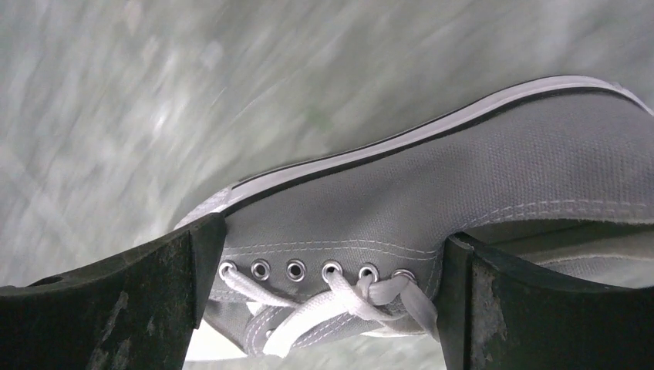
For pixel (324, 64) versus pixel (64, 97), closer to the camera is pixel (324, 64).
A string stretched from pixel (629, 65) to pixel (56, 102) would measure twenty-seven centimetres.
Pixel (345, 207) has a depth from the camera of thirteen centimetres.
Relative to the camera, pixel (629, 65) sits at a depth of thirteen centimetres.
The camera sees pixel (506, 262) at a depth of nine centimetres.
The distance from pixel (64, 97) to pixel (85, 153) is three centimetres.
